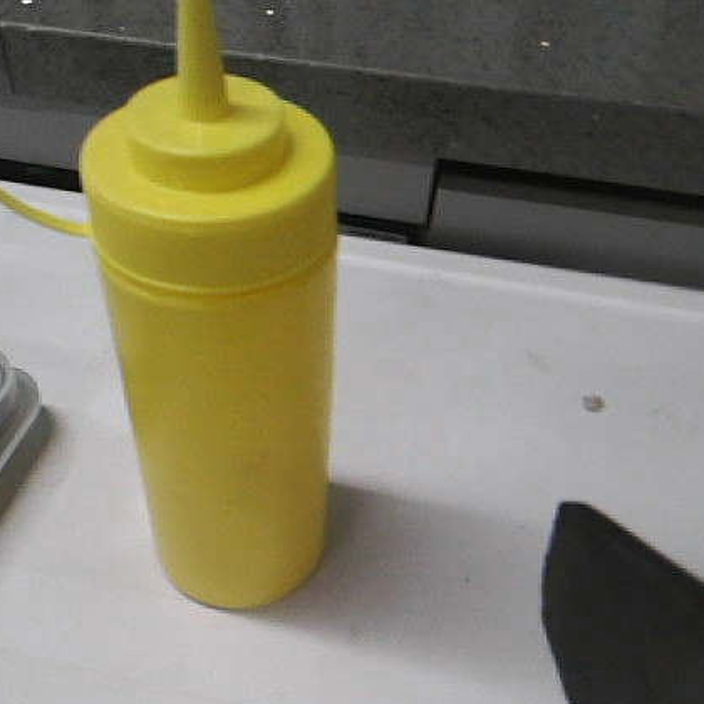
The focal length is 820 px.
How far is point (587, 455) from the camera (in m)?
0.34
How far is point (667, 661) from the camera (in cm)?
8.5
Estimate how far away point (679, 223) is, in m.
0.41
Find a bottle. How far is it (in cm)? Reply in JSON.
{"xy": [208, 178], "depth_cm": 17.8}
